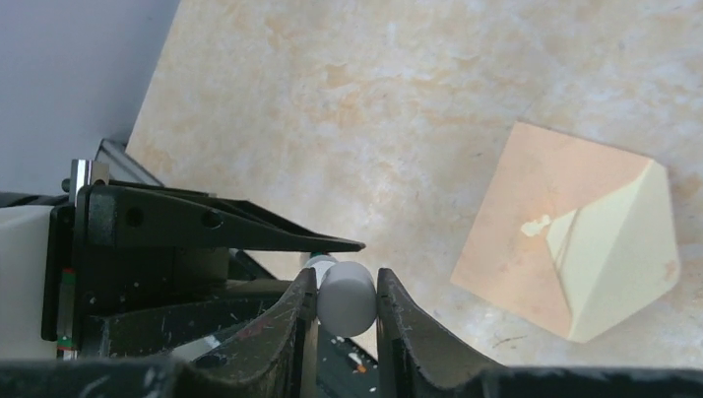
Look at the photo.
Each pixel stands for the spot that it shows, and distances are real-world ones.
- Distance, the point at x=270, y=97 to the point at x=217, y=183? Tell me briefly.
- Estimated: 13.7cm.
- How far into the scene is the point at x=270, y=97, counting from the camera? Tell me briefly.
- Roughly 54.0cm.
- Check which of the point at x=493, y=165 and the point at x=217, y=183 is farther from the camera. Answer in a sentence.
- The point at x=217, y=183, it's more distant.
- what depth is the point at x=676, y=312 at
Tell me briefly.
- Maybe 31.2cm.
- Taking depth into account, what's the distance between the point at x=627, y=101 and the point at x=543, y=8? Tell me briefly.
- Looks like 11.4cm.
